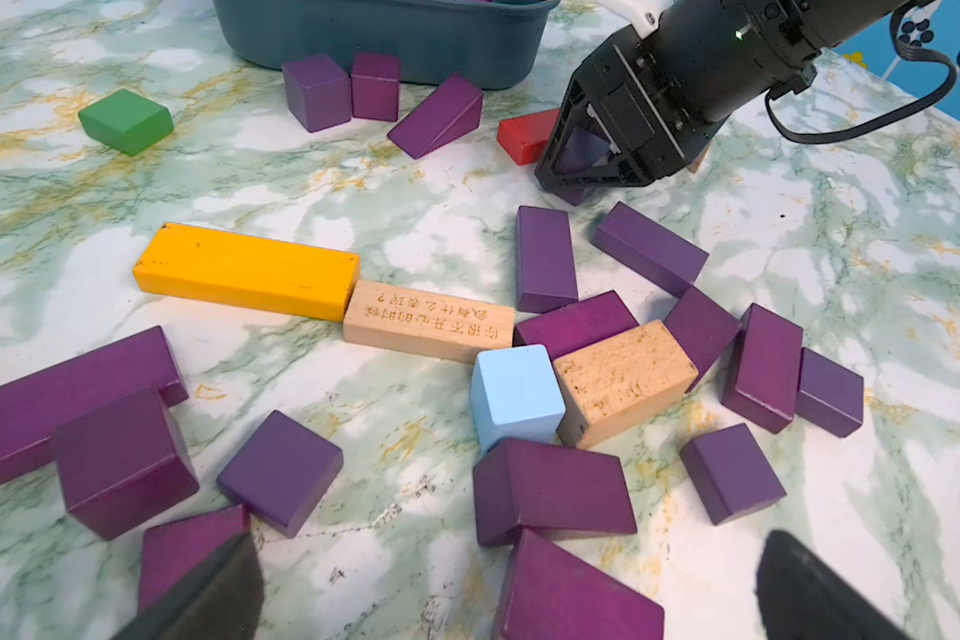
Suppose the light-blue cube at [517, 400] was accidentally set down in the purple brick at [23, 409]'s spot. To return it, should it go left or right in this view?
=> right
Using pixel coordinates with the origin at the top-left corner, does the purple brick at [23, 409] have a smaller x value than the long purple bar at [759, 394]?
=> yes
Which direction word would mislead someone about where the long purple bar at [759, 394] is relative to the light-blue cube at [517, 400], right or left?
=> left
